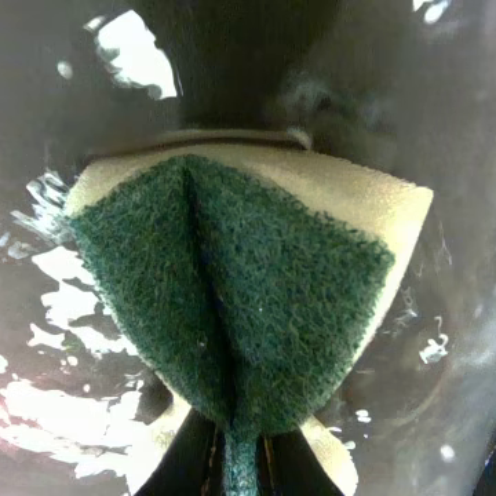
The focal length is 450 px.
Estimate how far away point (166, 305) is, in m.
0.075
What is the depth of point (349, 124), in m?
0.082
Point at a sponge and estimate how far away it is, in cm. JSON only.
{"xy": [247, 240], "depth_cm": 7.2}
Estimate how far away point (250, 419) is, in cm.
7.5
